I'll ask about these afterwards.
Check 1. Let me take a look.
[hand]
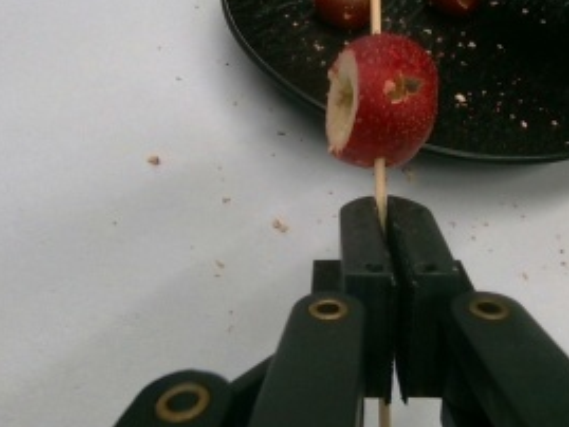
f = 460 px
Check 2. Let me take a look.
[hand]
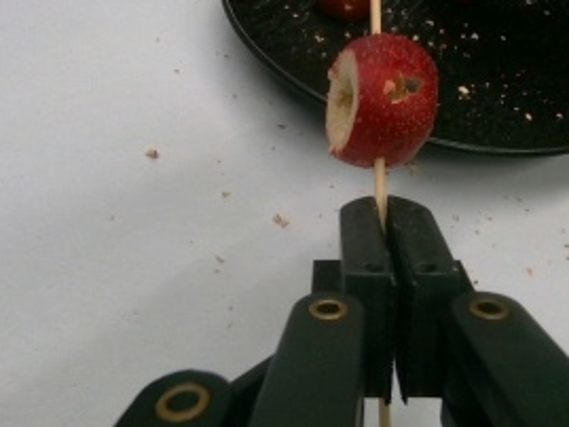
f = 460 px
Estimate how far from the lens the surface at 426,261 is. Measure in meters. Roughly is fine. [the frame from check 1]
0.08

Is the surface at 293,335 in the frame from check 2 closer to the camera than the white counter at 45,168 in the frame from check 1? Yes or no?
yes

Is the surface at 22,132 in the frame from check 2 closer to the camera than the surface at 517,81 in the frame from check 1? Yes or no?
yes

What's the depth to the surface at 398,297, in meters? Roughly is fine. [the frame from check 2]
0.08

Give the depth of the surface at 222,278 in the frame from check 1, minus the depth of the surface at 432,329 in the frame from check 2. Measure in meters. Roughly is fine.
0.08

